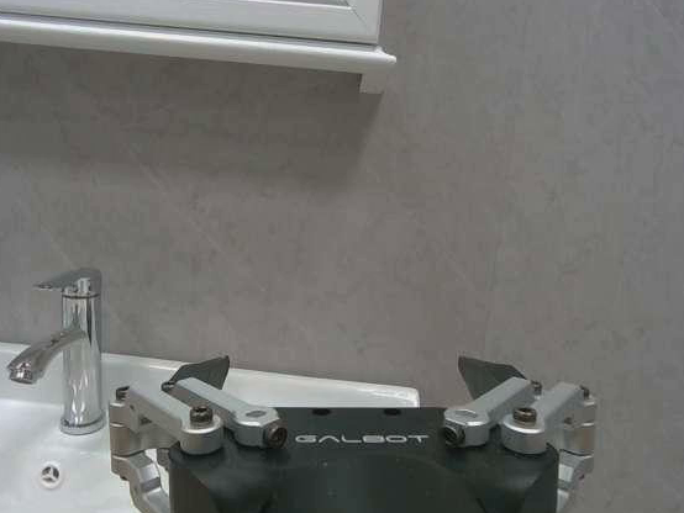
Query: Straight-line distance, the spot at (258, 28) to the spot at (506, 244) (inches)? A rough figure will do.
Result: 15
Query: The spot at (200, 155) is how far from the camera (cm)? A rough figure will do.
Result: 60
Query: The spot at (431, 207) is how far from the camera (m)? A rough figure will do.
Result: 0.61
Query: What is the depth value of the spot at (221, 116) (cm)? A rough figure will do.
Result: 59
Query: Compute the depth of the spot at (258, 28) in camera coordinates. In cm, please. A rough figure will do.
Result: 47
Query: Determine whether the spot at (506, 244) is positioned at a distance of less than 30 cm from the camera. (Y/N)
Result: N
